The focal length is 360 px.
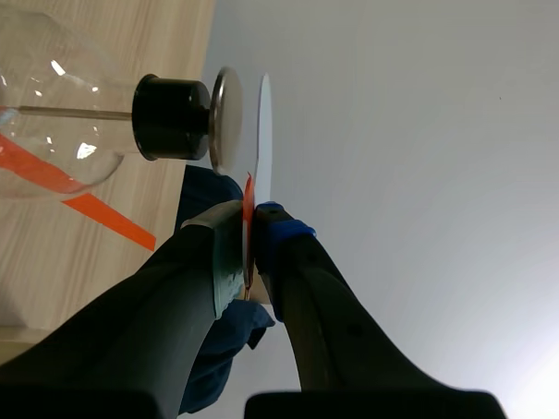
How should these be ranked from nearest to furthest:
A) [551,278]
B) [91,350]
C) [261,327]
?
[91,350]
[261,327]
[551,278]

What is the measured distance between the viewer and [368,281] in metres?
0.843

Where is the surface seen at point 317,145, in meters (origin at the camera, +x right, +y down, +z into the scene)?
(0.080, -0.135, 0.761)

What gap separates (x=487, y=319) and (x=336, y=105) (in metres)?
0.637

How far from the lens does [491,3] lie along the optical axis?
688 mm

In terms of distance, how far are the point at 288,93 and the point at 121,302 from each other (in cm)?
71.3

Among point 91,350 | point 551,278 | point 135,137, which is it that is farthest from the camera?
point 551,278

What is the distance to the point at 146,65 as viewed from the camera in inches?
16.31

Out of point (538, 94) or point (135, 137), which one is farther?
point (538, 94)

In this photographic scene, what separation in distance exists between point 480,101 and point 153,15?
2.109 ft

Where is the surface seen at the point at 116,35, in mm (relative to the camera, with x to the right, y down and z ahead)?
(-157, -168, 347)

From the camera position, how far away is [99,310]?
0.222 ft

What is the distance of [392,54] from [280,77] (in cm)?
22.8

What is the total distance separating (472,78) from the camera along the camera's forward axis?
72.2 cm

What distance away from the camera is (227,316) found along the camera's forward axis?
55.9 centimetres

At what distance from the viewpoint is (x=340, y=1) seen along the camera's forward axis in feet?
2.268

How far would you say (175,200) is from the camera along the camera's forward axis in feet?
1.773

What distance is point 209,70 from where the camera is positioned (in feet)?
2.370

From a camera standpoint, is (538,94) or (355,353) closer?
(355,353)

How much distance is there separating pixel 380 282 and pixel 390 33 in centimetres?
53.9

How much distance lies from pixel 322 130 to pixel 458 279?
0.476 metres

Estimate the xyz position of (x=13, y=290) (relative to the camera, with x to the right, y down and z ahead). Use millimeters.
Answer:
(-179, 55, 244)

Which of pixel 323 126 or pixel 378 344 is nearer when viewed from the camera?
pixel 378 344
